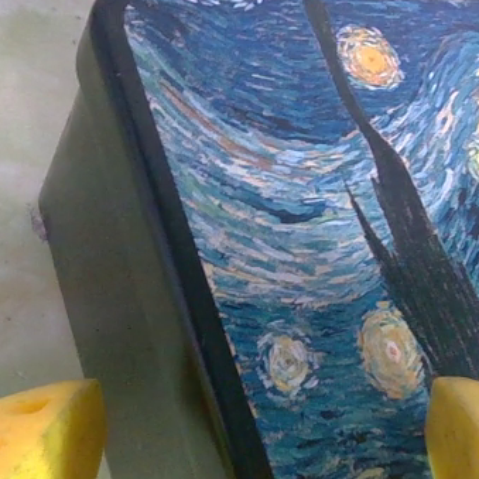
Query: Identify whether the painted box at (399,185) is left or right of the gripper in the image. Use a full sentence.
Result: Compared with the jaws, the painted box at (399,185) is off to the right.
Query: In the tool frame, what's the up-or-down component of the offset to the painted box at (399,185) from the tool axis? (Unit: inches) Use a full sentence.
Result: The TCP, moving up or down in the tool frame to center on the painted box at (399,185), needs to go 0.8 inches up.
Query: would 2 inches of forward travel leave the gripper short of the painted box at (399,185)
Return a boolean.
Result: false
